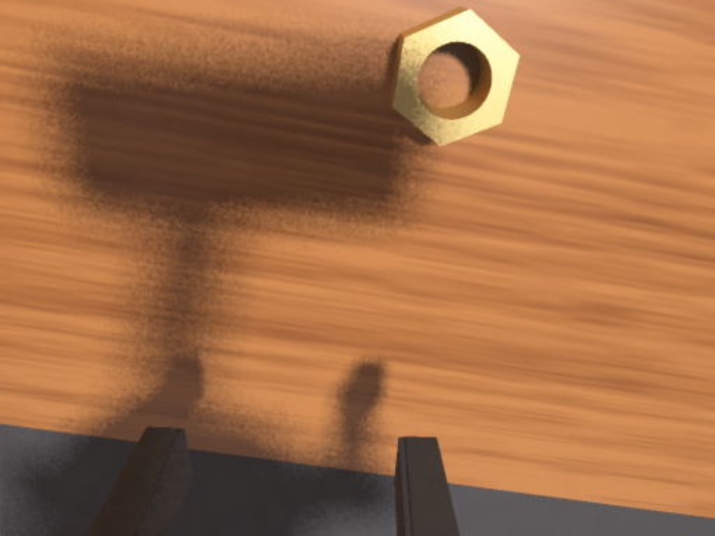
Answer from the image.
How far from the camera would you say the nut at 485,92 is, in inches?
3.6 in.

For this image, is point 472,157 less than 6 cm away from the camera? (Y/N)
N.

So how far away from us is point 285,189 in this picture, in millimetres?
110 mm.

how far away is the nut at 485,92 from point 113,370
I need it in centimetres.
10.8 cm.

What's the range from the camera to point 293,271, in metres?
0.119 m.

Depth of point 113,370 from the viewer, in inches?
5.2 in.

